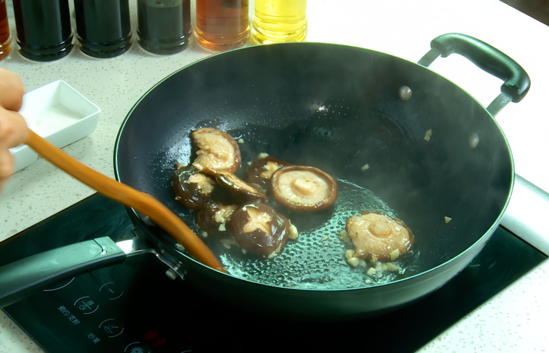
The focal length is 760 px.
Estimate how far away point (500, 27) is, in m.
0.839
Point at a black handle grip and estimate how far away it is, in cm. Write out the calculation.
Location: (487, 62)
Endpoints: (440, 36), (529, 87)
Apparent size = √((529 − 440)² + (87 − 36)²) = 103 px
True size ≈ 8.7 cm
Distance from the camera = focal length × true size / apparent size = 760 × 8.7 / 103 = 64.2 cm
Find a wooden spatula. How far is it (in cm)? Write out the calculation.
Location: (127, 200)
Endpoints: (27, 137), (225, 270)
Apparent size = √((225 − 27)² + (270 − 137)²) = 239 px
True size ≈ 16.1 cm
Distance from the camera = focal length × true size / apparent size = 760 × 16.1 / 239 = 51.2 cm
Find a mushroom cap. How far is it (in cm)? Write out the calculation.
Location: (303, 188)
Endpoints: (270, 182), (336, 194)
Apparent size = √((336 − 270)² + (194 − 182)²) = 67 px
True size ≈ 5.8 cm
Distance from the camera = focal length × true size / apparent size = 760 × 5.8 / 67 = 65.8 cm
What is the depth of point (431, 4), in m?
0.887
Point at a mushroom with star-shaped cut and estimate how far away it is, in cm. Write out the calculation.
Location: (259, 229)
Endpoints: (232, 214), (285, 242)
Apparent size = √((285 − 232)² + (242 − 214)²) = 60 px
True size ≈ 4.8 cm
Distance from the camera = focal length × true size / apparent size = 760 × 4.8 / 60 = 60.8 cm
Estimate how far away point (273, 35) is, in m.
0.789
